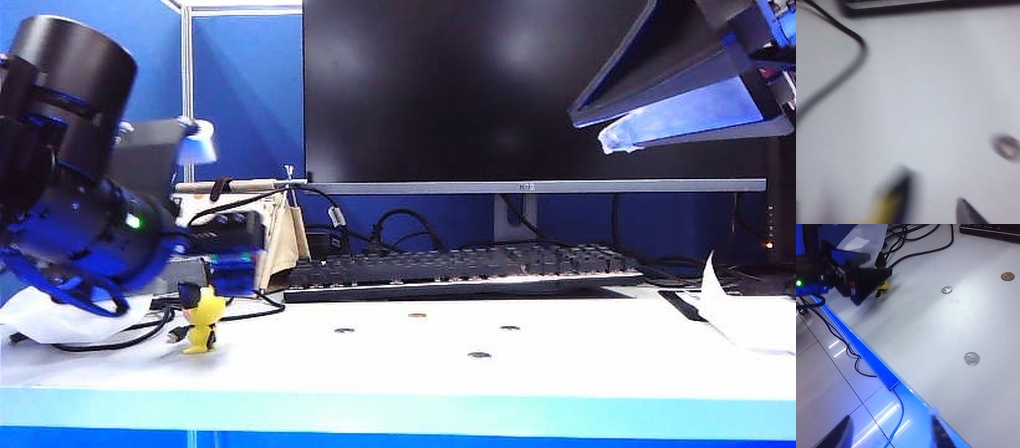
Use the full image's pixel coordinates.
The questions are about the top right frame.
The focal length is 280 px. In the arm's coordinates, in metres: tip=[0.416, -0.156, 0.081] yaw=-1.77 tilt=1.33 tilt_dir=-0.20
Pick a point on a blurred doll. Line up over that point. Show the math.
Blurred doll: at (885, 210)
Going straight down, the gripper lands at: (847, 219)
Gap right in the image ≈ 0.014 m
Gap up in the image ≈ -0.001 m
Image right, in the arm's axes = (cos(yaw), sin(yaw)) = (cos(-1.77), sin(-1.77)) = (-0.198, -0.980)
Image up, in the arm's axes = (-sin(yaw), cos(yaw)) = (0.980, -0.198)
Move = gap right × image right + gap up × image up = 0.014 × (-0.198, -0.980) + (-0.001) × (0.980, -0.198) = (-0.004, -0.014) m
Goal = tip + move = (0.416, -0.156) + (-0.004, -0.014) = (0.412, -0.170) m
Length of the move = √((-0.004)² + (-0.014)²) = 0.015 m
Lined up before the move (within 0.02 m)? 0.015 < 0.02, so yes
